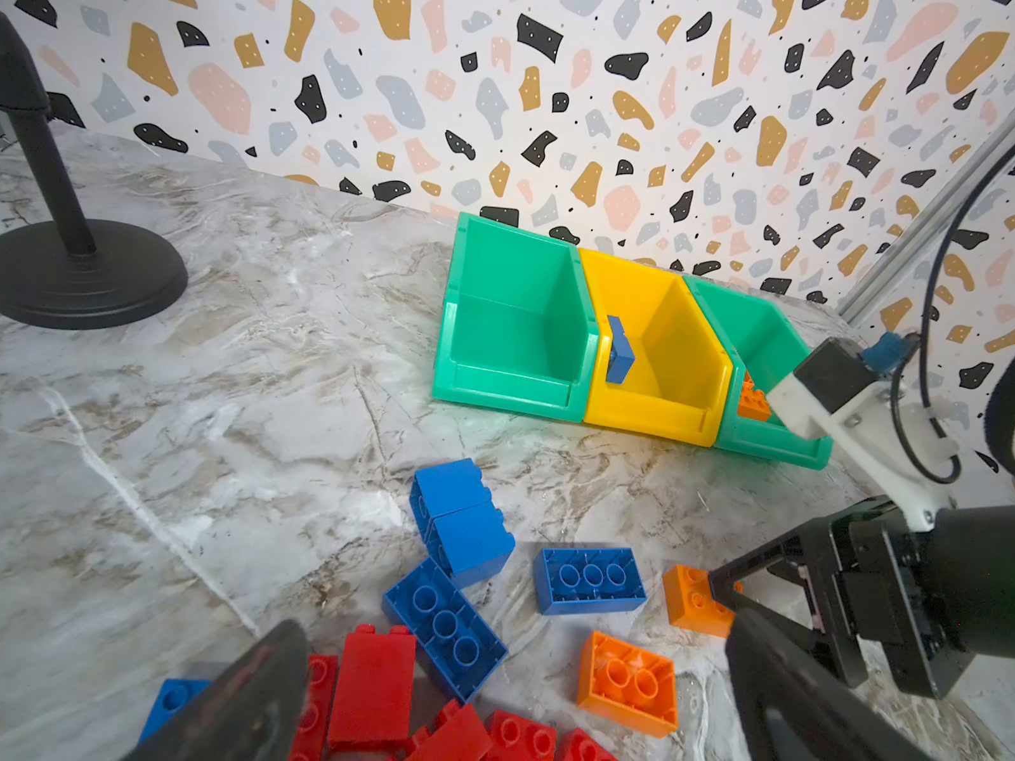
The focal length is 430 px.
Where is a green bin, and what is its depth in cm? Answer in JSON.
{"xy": [521, 328], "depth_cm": 44.0}
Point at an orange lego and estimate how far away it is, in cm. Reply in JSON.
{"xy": [627, 677], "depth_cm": 22.1}
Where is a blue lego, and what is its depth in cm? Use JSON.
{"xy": [462, 648], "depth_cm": 21.5}
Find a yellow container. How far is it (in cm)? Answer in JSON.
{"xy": [673, 382], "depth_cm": 42.1}
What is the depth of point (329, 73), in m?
0.470
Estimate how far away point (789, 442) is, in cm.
37.5
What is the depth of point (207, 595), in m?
0.209
